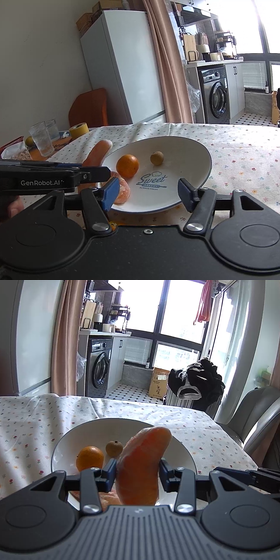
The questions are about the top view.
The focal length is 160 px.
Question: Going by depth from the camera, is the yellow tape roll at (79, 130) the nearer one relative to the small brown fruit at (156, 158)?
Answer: no

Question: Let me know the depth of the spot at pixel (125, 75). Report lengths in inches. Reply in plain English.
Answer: The spot at pixel (125, 75) has a depth from the camera of 40.5 inches.

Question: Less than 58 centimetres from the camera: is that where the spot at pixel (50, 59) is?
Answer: no

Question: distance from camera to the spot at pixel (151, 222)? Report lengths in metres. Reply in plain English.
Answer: From the lens, the spot at pixel (151, 222) is about 0.201 metres away.

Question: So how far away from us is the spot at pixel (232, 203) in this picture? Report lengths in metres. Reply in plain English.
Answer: The spot at pixel (232, 203) sits 0.070 metres from the camera.

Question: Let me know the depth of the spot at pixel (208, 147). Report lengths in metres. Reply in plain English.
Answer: The camera is separated from the spot at pixel (208, 147) by 0.336 metres.

